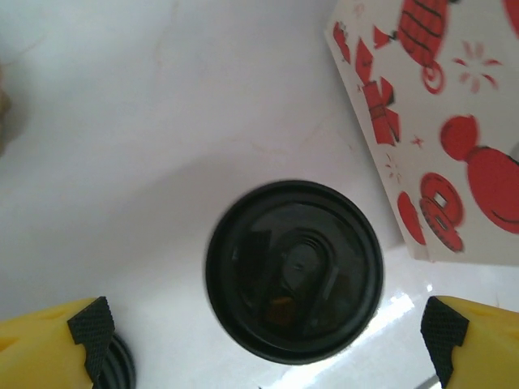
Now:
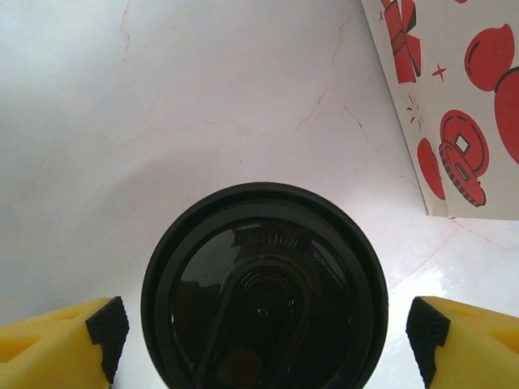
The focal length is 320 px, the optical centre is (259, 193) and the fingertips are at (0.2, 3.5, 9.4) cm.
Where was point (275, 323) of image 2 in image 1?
[309, 277]
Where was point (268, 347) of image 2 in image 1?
[304, 294]
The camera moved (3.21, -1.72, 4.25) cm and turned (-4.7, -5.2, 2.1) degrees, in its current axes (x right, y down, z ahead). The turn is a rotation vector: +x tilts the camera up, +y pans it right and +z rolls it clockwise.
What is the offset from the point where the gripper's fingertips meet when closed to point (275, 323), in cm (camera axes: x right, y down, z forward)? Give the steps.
In image 1: (309, 277)
Lens distortion: small
Corrected for the turn = (309, 277) rotated by (4.7, 5.2, -2.1) degrees = (341, 248)
Disparity in y = 248 - 323 = -75 px
Pixels from centre = 248 - 193 = 55 px
Depth = (focal length * move down - pixels from centre * move ahead) / disparity = (320 * (-1.72) - 55 * 4.25) / (-75) = (-550.4 - 233.75) / (-75) = -784.15 / (-75) = 10.5 cm
Right of the camera = (x - centre x) * depth / focal length = (275 - 259) * 10.5 / 320 = 0.5 cm
Down from the camera = (y - centre y) * depth / focal length = (323 - 193) * 10.5 / 320 = 4.3 cm
From the fingertips = (right, down, depth) - fingertips = (0.5, 4.3, 10.5) - (0.2, 3.5, 9.4) = (0.3, 0.8, 1.1) cm
Between the fingers? maybe
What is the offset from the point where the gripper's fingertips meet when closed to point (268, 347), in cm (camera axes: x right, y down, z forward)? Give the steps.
In image 1: (304, 294)
Lens distortion: small
Corrected for the turn = (304, 294) rotated by (4.7, 5.2, -2.1) degrees = (336, 265)
Disparity in y = 265 - 347 = -82 px
Pixels from centre = 265 - 193 = 72 px
Depth = (focal length * move down - pixels from centre * move ahead) / disparity = (320 * (-1.72) - 72 * 4.25) / (-82) = (-550.4 - 306) / (-82) = -856.4 / (-82) = 10.4 cm
Right of the camera = (x - centre x) * depth / focal length = (268 - 259) * 10.4 / 320 = 0.3 cm
Down from the camera = (y - centre y) * depth / focal length = (347 - 193) * 10.4 / 320 = 5.0 cm
From the fingertips = (right, down, depth) - fingertips = (0.3, 5.0, 10.4) - (0.2, 3.5, 9.4) = (0.1, 1.5, 1.0) cm
Between the fingers? no
